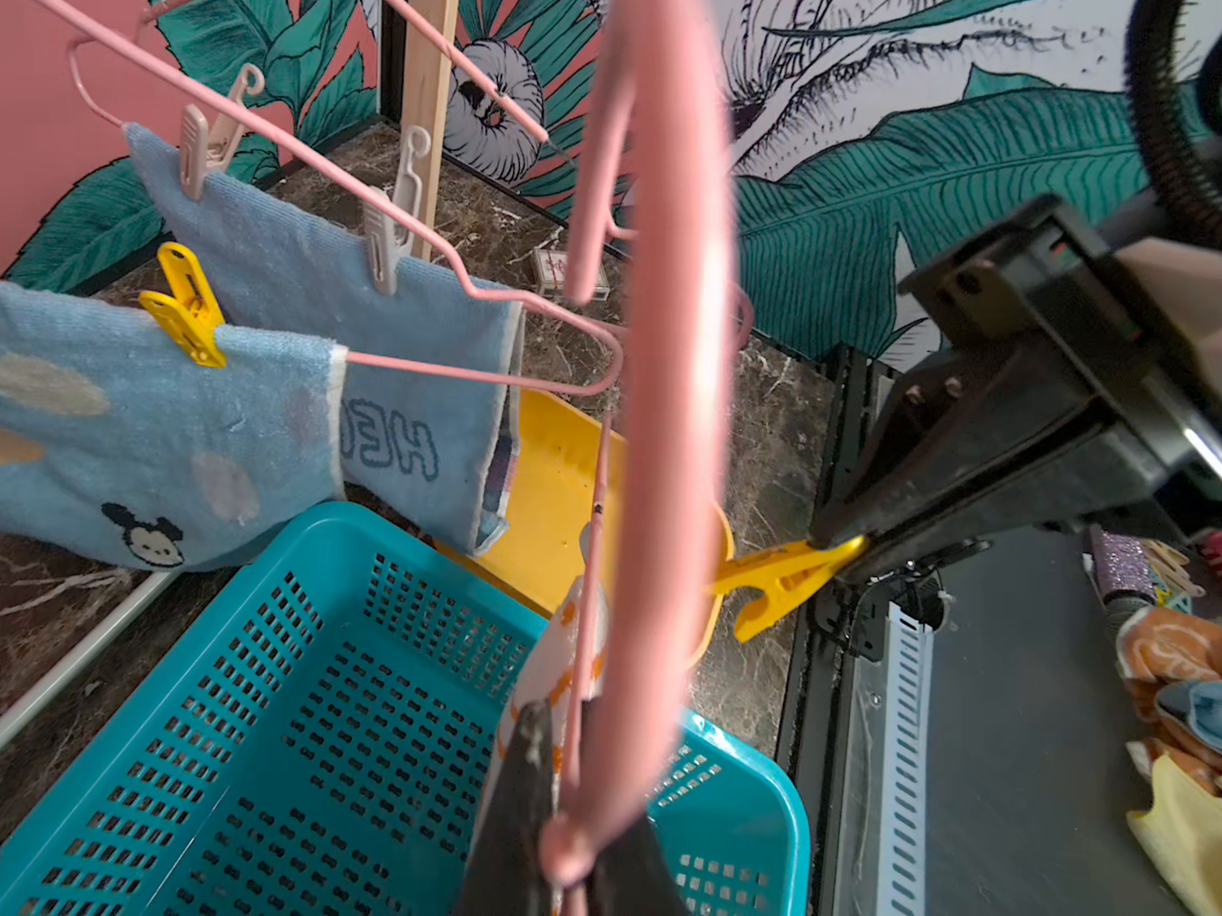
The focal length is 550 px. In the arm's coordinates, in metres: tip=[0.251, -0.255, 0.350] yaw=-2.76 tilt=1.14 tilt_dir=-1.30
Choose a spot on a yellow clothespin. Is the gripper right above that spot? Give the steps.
Yellow clothespin: at (186, 316)
Going straight down, the gripper lands at: (555, 722)
Gap right in the image: about -0.131 m
Gap up in the image: about 0.141 m
Image right, in the arm's axes = (cos(yaw), sin(yaw)) = (cos(-2.76), sin(-2.76)) = (-0.928, -0.372)
Image up, in the arm's axes = (-sin(yaw), cos(yaw)) = (0.372, -0.928)
Move = gap right * image right + gap up * image up = -0.131 * (-0.928, -0.372) + 0.141 * (0.372, -0.928) = (0.174, -0.082) m
New position = tip + move = (0.251, -0.255) + (0.174, -0.082) = (0.425, -0.337) m
Distance to move = sqrt(0.174^2 + (-0.082)^2) = 0.192 m
Lined up (within 0.02 m)? 0.192 >= 0.02, so no
